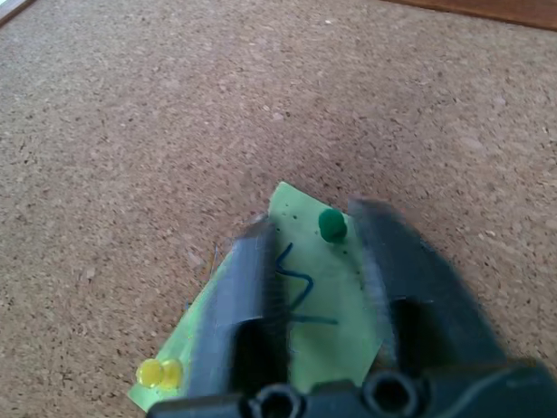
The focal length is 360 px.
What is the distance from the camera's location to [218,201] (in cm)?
12.3

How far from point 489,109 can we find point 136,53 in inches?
6.18

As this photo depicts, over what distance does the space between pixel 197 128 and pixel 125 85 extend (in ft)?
0.165

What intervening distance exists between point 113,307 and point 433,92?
5.26 inches

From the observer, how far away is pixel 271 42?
0.161 m

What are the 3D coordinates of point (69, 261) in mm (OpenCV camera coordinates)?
(-72, 18, 120)

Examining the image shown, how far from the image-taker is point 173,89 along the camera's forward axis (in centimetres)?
15.5

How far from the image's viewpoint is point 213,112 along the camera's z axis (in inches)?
5.68

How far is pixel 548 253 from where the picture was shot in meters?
0.099

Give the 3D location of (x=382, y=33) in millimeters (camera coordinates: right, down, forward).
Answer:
(45, -76, 153)

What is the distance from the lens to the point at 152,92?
15.6 cm

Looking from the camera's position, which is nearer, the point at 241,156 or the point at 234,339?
the point at 234,339

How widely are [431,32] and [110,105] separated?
0.466ft

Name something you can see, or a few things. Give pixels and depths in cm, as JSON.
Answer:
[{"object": "green note", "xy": [302, 299], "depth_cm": 10.1}]

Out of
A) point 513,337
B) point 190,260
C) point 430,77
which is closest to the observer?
point 513,337

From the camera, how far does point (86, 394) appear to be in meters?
0.098

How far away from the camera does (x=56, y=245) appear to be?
12.4 centimetres
